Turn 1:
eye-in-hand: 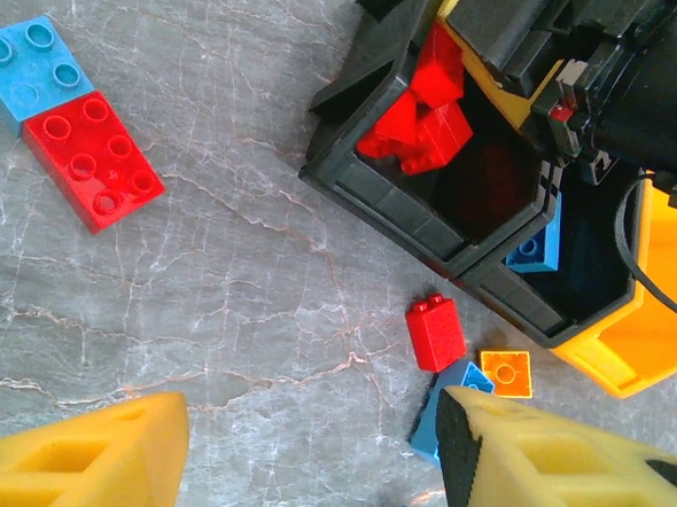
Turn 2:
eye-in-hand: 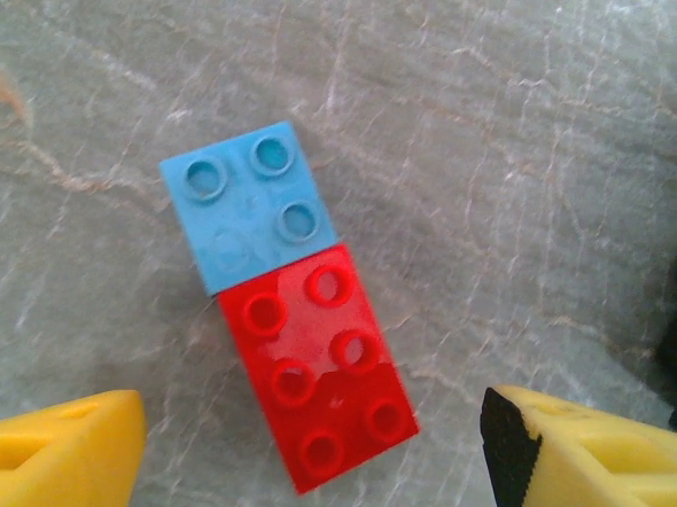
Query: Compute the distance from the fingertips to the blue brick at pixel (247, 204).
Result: 4.7 cm.
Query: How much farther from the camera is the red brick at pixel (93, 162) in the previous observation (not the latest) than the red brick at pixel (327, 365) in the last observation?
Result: 7.2 cm.
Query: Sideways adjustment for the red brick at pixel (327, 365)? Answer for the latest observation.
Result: Right 0.4 cm.
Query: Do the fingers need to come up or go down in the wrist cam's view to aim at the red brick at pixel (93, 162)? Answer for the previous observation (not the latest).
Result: Up.
